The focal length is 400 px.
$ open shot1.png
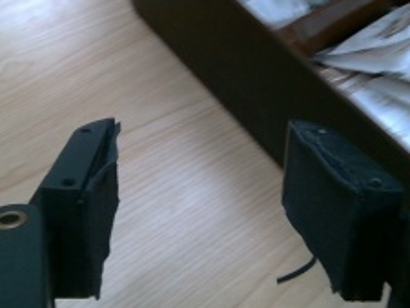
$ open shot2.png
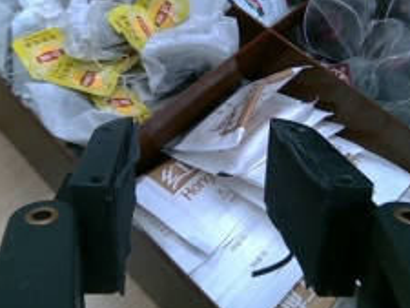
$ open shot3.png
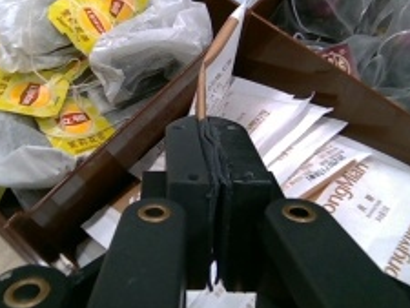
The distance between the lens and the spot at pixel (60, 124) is 15 cm.
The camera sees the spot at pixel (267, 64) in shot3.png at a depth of 18 cm.
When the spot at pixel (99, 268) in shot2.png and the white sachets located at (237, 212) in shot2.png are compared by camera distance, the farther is the white sachets located at (237, 212) in shot2.png.
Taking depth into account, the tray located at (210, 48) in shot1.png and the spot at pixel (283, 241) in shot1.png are 9 cm apart.
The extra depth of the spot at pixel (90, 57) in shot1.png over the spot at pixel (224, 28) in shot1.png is 4 cm.
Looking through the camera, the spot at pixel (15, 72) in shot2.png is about 18 cm away.
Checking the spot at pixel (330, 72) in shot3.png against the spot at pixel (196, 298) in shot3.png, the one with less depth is the spot at pixel (196, 298) in shot3.png.
